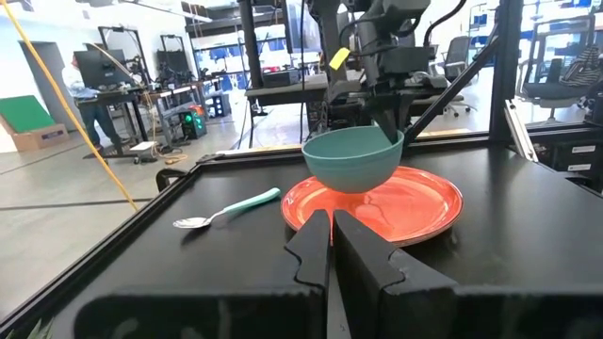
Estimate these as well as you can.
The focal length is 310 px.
Operator: Is the plate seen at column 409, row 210 positioned less than 17 cm from the arm's fingertips?
Robot: no
Operator: Does the teal-handled metal spoon lie on the left-hand or right-hand side of the gripper? Tell me briefly.
Robot: The teal-handled metal spoon lies to the gripper's left.
Operator: Could you work out how far sideways the hand has to go to line up with the bowl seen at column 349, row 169 in centimetres? Use a full sentence.
Robot: The left-right offset of the bowl with respect to the end effector is 4.9 cm to the right.
Operator: How much approach distance remains between the fingertips and the teal-handled metal spoon in centimetres? Use a full sentence.
Robot: The gripper's remaining advance to be level with the teal-handled metal spoon is 34.4 cm.
